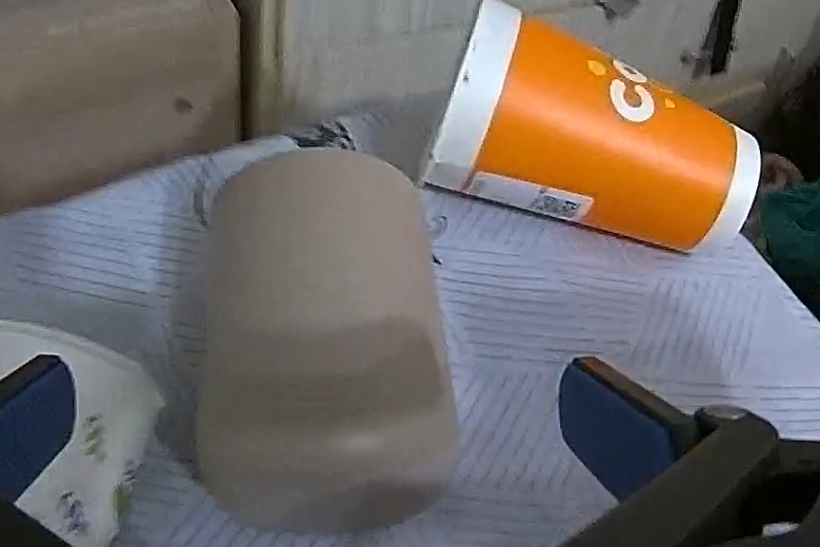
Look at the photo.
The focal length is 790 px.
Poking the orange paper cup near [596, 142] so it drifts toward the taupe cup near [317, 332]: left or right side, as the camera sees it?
right

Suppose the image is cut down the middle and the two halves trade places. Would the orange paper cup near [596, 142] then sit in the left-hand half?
yes

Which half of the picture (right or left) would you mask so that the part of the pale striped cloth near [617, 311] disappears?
right

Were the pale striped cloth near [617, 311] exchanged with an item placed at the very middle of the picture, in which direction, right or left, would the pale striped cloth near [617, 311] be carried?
left

